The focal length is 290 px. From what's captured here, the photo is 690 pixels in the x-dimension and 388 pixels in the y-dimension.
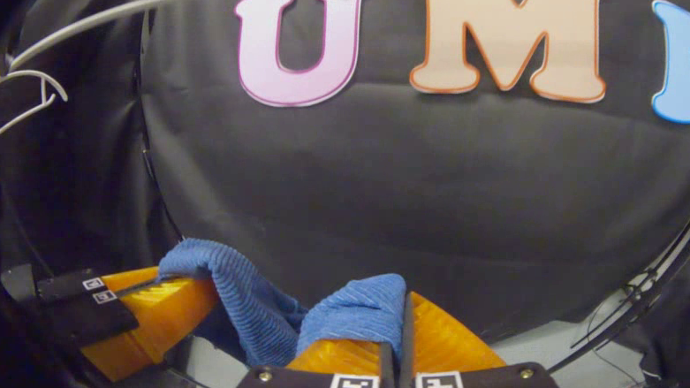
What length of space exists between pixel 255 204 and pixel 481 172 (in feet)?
1.627

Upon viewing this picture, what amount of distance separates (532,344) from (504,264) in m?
0.738

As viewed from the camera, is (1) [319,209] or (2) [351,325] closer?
(2) [351,325]

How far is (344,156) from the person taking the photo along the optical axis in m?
0.518

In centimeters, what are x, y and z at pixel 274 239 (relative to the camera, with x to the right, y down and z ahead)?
(-18.0, 12.8, 68.8)

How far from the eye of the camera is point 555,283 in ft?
1.638

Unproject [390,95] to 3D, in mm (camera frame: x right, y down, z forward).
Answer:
(72, -185, 441)

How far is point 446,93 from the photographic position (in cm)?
40.6

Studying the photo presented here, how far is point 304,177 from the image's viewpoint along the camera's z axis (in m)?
0.567

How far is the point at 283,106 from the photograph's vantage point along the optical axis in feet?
1.684

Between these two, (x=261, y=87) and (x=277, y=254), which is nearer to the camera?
(x=261, y=87)

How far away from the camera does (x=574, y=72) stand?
0.979 feet

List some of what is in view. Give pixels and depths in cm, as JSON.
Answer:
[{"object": "black cloth wall", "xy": [445, 192], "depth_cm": 48.0}]

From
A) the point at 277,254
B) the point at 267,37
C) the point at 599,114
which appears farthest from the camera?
the point at 277,254

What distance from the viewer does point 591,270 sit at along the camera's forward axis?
44.8cm

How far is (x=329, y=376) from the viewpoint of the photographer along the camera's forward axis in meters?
0.069

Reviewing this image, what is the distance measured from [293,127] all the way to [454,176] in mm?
316

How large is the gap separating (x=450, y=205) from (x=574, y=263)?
0.346 metres
